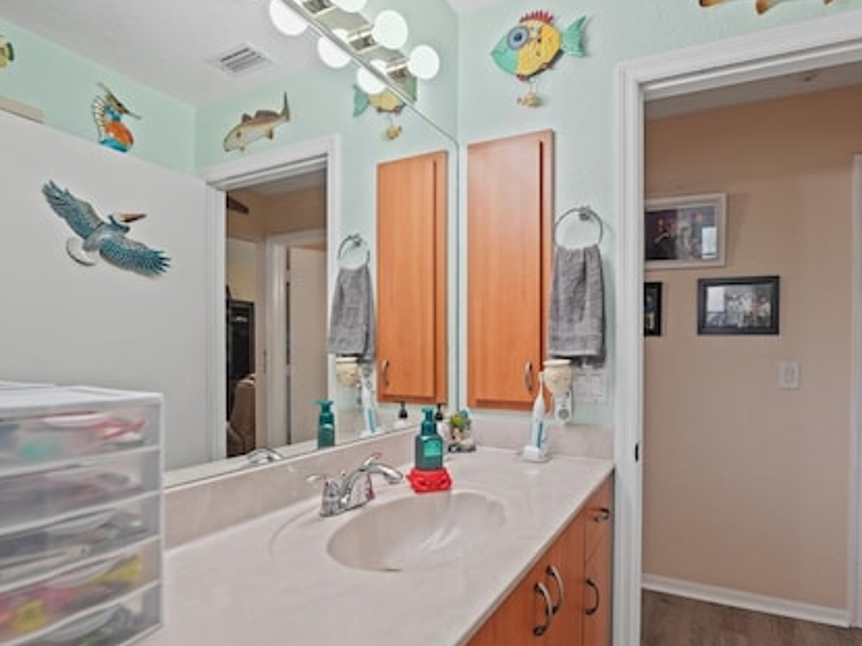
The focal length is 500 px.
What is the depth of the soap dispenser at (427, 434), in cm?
127.4
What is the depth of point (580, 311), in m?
1.521
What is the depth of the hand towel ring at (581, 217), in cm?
154.9
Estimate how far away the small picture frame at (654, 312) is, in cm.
252.3
